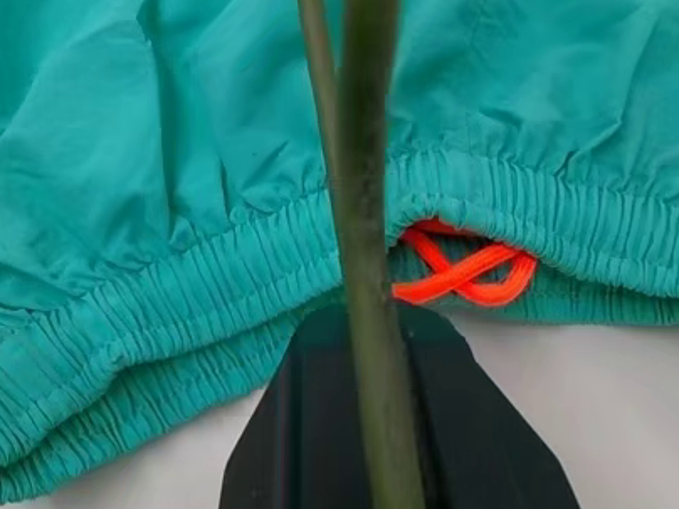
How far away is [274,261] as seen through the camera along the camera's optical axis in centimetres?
14.0

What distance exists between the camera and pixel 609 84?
152mm

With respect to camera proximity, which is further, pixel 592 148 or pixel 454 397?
pixel 592 148

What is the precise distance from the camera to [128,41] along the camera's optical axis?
15.1cm

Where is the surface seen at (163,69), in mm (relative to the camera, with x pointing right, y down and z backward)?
(-41, -43, -153)

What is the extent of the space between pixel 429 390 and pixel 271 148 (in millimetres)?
87

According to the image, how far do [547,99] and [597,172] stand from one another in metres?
0.02

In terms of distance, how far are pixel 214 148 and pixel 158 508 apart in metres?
0.09

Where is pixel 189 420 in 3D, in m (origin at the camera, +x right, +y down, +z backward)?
(-0.035, 0.039, -0.153)

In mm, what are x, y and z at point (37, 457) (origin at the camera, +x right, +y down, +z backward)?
(-63, 42, -133)

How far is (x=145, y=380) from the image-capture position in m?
0.14

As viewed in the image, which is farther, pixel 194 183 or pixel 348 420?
pixel 194 183

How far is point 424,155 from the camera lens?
0.467 feet

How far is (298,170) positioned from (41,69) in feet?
0.22

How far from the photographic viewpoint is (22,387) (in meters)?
0.13

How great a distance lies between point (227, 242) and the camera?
0.459 feet

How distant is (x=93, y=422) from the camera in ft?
0.45

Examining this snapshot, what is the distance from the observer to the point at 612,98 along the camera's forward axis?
0.15 meters

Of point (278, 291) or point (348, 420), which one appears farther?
point (278, 291)

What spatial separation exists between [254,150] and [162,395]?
0.187 ft

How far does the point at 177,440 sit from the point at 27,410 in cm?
3.7
